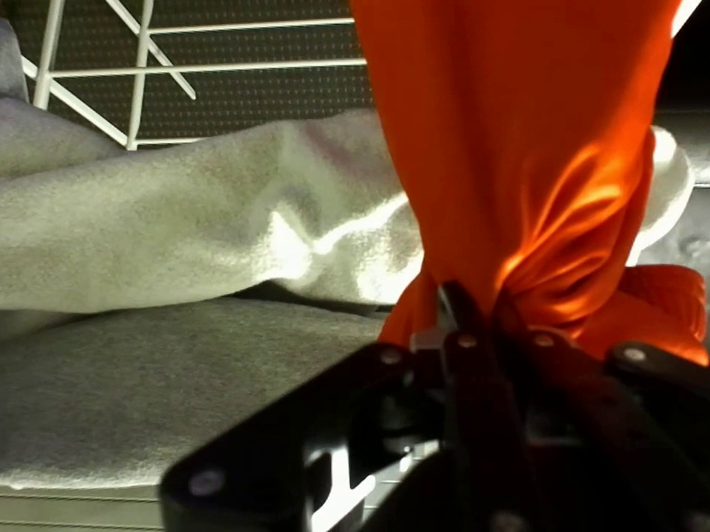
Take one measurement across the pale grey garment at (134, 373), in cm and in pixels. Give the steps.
Real size ≈ 10.2 cm
Endpoints: (126, 311), (149, 484)
Apparent size = √((149 - 126)² + (484 - 311)²) = 175 px
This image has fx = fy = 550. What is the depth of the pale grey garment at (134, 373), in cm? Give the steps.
Depth = focal length × real size / apparent size = 550 × 10.2 / 175 = 32.1 cm
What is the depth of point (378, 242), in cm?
30.5
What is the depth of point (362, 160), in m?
0.294
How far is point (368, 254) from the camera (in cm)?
31.2
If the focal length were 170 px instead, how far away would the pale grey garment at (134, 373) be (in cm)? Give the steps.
Depth = focal length × real size / apparent size = 170 × 10.2 / 175 = 9.9 cm
